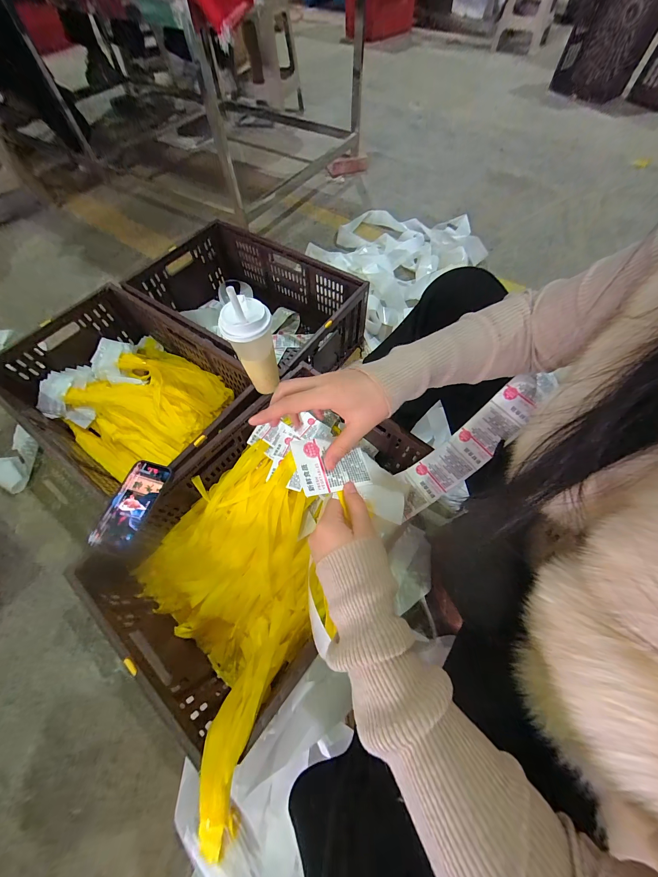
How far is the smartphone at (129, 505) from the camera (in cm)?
51.5
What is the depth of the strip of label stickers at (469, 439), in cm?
40.7
